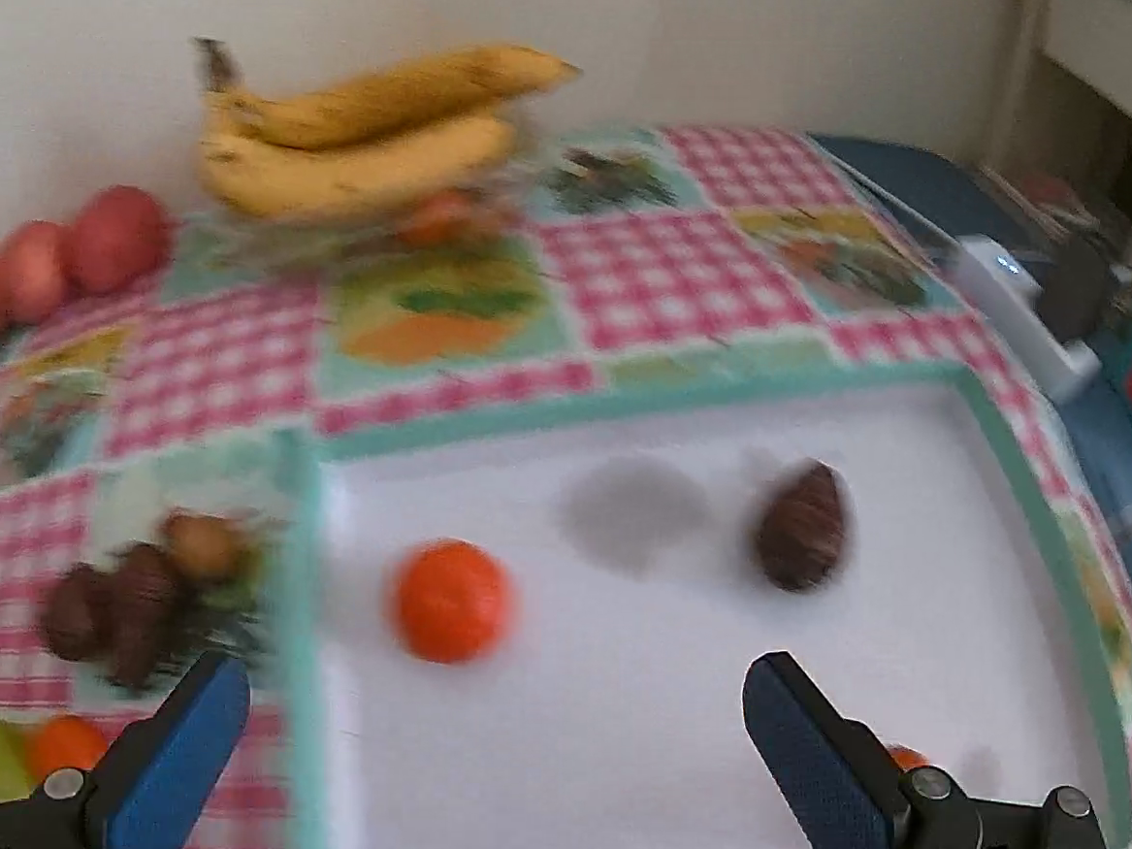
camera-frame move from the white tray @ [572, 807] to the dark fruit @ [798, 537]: 7.5 centimeters right, 8.4 centimeters up and 1.0 centimeters forward
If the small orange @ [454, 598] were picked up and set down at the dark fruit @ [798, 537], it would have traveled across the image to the right.
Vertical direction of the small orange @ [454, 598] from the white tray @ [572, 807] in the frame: up
